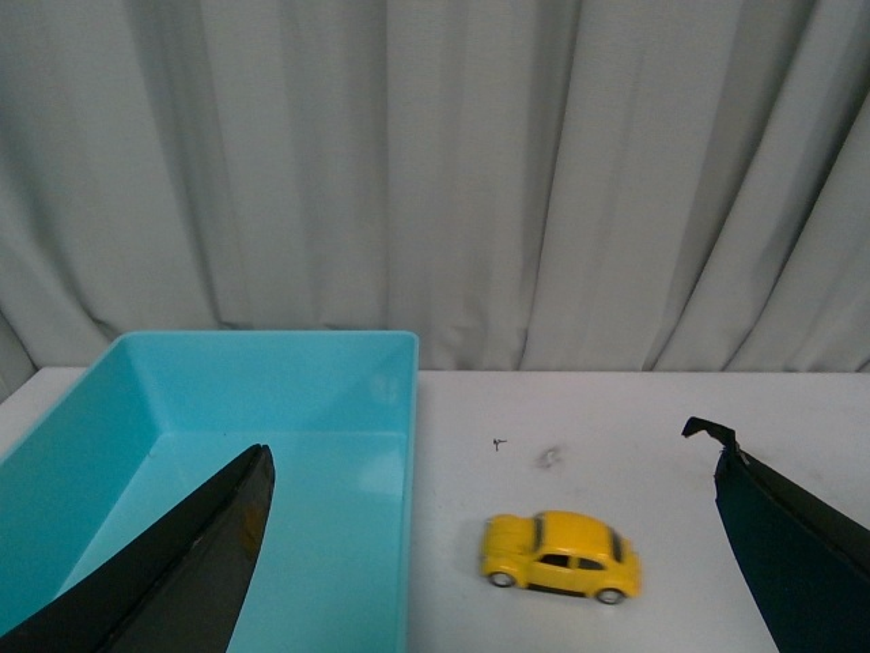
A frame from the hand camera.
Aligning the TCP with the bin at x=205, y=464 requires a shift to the left.
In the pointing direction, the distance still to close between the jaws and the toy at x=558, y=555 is 6 in.
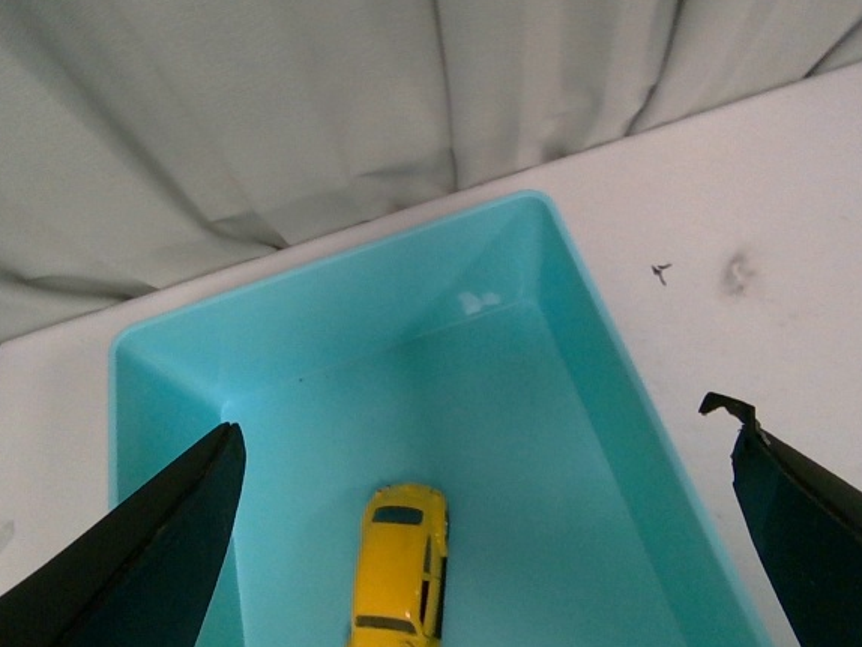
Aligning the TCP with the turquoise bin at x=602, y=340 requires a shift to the right.
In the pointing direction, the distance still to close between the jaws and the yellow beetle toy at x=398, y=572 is 4 in.
